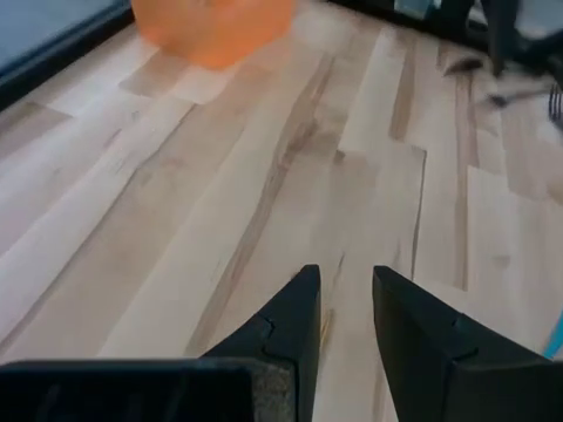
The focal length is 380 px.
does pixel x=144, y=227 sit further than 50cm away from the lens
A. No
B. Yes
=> A.
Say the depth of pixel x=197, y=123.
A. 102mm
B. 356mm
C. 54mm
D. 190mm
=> B.
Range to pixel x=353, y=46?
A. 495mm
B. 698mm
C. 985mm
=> A.
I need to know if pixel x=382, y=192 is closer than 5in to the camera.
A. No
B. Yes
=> A.
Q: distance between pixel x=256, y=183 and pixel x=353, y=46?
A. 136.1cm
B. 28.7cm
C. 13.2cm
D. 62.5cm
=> B.
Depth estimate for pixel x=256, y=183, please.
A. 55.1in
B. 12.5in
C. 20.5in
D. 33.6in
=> B.
